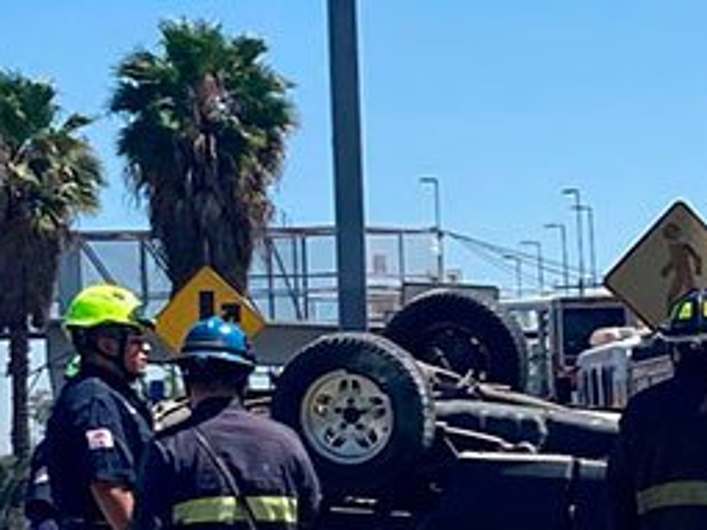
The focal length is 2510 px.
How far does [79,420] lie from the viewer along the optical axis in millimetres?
8727

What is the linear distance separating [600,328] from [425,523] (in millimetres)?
20703

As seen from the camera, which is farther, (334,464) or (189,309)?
(189,309)

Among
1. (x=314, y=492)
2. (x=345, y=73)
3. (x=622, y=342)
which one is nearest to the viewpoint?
(x=314, y=492)

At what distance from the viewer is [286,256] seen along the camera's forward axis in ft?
169

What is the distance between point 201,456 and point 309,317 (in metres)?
42.1

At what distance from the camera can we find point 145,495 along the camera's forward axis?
7627mm

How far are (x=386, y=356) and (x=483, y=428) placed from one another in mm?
789

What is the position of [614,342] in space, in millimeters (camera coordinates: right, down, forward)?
(2875, 858, 27634)

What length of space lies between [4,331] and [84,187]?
2.83 m

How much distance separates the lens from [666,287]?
538 inches

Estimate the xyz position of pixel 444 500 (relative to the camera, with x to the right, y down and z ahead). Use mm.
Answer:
(386, 995, 10602)

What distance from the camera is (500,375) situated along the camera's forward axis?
13084mm

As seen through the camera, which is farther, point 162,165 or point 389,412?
point 162,165

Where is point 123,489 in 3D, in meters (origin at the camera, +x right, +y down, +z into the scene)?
(-0.78, 0.76, 8.58)

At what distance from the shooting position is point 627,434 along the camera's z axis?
8200 mm

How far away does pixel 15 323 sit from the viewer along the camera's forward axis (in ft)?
141

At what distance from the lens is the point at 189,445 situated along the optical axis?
302 inches

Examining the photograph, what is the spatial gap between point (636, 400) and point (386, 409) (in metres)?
2.42

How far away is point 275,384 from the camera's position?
10.9m

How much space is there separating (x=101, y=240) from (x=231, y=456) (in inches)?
1620

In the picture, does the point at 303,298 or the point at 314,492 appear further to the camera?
the point at 303,298

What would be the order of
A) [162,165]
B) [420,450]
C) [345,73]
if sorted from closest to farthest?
[420,450], [345,73], [162,165]
